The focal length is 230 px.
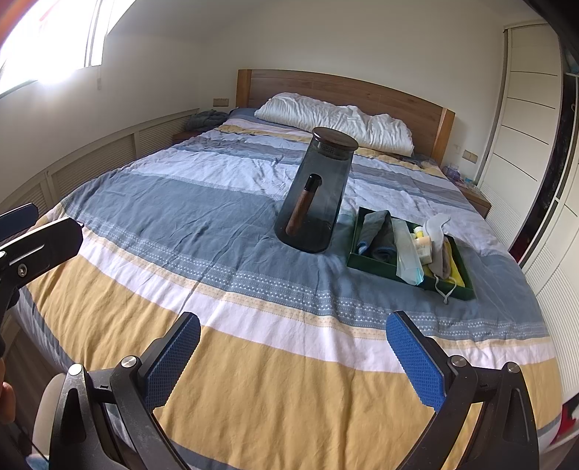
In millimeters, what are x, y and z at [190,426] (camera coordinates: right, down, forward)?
(-123, 230, 184)

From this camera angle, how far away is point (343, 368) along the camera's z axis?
0.905 ft

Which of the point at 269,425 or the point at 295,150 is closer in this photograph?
the point at 269,425

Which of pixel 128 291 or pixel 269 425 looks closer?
pixel 269 425

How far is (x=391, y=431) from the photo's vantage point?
0.194 m

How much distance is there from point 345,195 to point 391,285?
37.6 cm

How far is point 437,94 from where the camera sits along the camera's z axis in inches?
49.98

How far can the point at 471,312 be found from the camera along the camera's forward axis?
36.7 cm

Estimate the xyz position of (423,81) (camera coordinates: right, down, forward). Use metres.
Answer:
(1.038, -1.226, 1.250)

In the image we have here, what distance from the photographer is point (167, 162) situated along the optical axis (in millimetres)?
828

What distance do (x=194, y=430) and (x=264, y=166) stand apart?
82.6 centimetres

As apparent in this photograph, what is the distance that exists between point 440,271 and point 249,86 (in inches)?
73.47

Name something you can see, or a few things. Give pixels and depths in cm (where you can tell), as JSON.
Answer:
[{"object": "dark glass pitcher", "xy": [315, 195]}, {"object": "face mask", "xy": [408, 254], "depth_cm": 43.4}, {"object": "white sock", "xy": [435, 226]}, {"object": "green tray", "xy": [371, 264], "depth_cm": 43.3}]

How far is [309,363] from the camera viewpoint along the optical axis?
0.282 meters

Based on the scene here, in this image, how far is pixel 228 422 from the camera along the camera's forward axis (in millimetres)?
199

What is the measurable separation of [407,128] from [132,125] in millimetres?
1854

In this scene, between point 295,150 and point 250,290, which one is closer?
point 250,290

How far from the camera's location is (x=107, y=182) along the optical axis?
0.669 m
